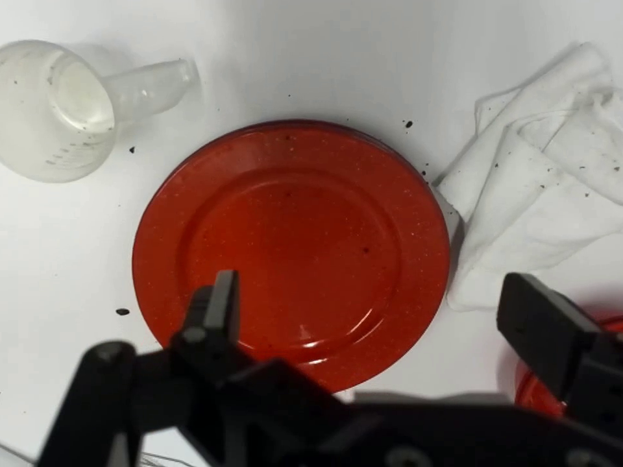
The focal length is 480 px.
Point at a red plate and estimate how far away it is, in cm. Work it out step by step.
Location: (293, 205)
Edge pixels: (149, 205), (443, 289)
Apparent size = sqrt((443 - 149)^2 + (289 - 205)^2) = 306 px
Actual size ≈ 25.1 cm
Distance = focal length * actual size / apparent size = 480 * 25.1 / 306 = 39.4 cm
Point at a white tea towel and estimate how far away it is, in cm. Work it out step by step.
Location: (550, 180)
Edge pixels: (488, 99), (569, 255)
Apparent size = sqrt((569 - 488)^2 + (255 - 99)^2) = 176 px
Actual size ≈ 14.1 cm
Distance = focal length * actual size / apparent size = 480 * 14.1 / 176 = 38.5 cm
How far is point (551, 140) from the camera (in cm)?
35.6
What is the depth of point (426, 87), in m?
0.36
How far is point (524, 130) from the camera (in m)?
0.36
